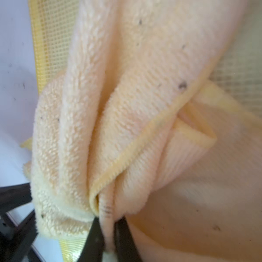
TCP vertical move in camera frame for the cloth at (136, 91): Up
